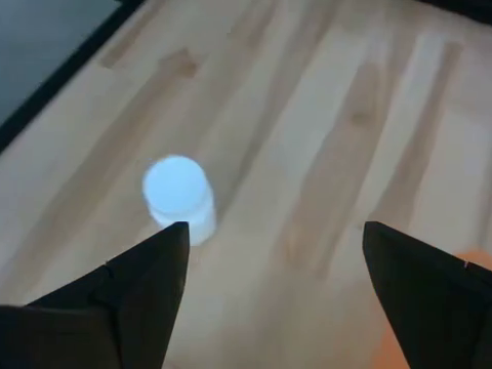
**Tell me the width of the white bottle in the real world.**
3.7 cm

